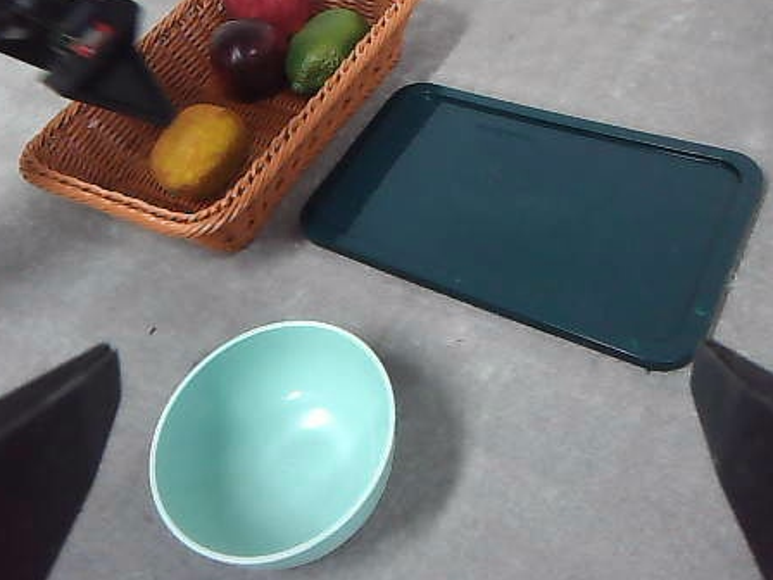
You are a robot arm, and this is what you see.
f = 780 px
Operator: Estimate the camera's range to the flat dark tray seen at x=532, y=218.
[1] 1847 mm
[2] 3590 mm
[3] 489 mm
[4] 950 mm
Robot: [3]
Operator: Horizontally speaking, is the flat dark tray seen at x=532, y=218 right of the tool tip?
[1] Yes
[2] No
Robot: [1]
